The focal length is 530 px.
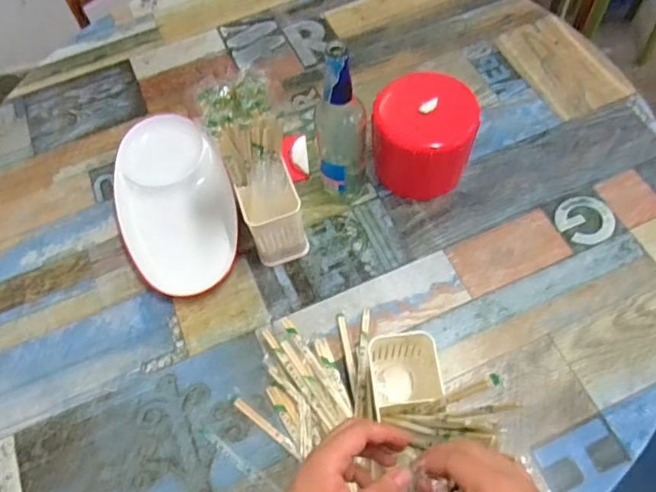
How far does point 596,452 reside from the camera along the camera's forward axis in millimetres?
637

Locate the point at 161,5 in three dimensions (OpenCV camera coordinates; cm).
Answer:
(-32.3, -46.7, 103.0)

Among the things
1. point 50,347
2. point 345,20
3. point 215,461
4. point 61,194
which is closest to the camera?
point 215,461

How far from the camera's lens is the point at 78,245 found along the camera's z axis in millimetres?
808

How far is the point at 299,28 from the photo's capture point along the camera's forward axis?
984 millimetres

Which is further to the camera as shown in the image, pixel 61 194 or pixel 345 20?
pixel 345 20

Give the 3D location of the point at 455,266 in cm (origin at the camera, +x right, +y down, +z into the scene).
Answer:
(18.2, 2.9, 75.8)

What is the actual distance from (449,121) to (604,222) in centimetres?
27.6

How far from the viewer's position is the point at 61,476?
0.66m

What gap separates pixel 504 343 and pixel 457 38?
0.57 metres

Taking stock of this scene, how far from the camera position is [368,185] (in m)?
0.82

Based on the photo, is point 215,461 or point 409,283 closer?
point 215,461

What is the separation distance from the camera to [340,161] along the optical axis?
2.680 feet

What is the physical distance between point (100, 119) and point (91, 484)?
58.3 cm

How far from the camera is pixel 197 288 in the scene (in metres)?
0.75

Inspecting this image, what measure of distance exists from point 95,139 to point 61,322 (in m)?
0.32

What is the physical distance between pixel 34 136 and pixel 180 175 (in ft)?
0.90

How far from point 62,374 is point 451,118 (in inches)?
25.12

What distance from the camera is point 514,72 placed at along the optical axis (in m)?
0.91

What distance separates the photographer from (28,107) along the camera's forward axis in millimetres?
918

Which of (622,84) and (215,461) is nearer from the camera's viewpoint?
(215,461)

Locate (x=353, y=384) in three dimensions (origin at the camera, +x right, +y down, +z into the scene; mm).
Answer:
(32, 177, 674)

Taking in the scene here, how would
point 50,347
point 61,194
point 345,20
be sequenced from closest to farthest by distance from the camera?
point 50,347 < point 61,194 < point 345,20
